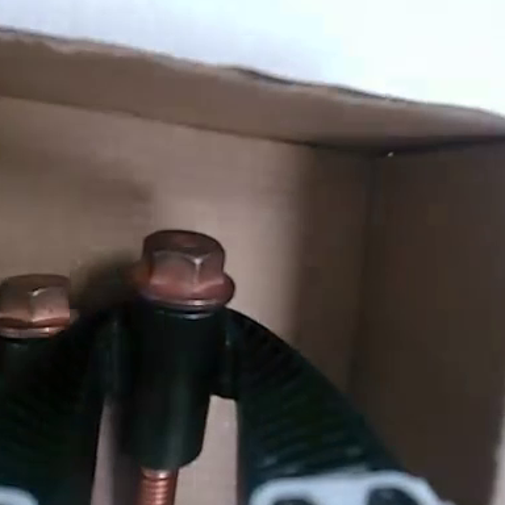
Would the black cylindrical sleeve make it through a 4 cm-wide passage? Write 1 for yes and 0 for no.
1
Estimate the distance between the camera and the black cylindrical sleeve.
Approximately 11.4 cm.
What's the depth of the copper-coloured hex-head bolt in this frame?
Approximately 10.9 cm.
